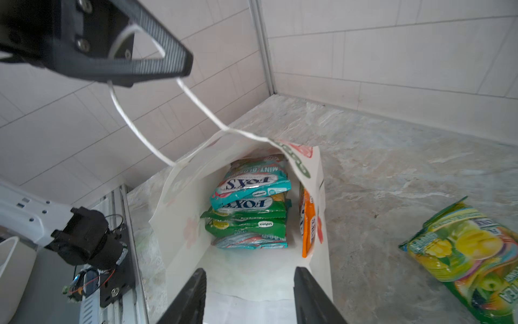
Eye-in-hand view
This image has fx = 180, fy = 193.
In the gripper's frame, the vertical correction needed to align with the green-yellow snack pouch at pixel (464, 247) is 104 mm down.
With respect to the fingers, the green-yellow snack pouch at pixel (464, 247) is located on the right.
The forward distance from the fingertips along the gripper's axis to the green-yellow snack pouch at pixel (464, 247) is 112 mm.
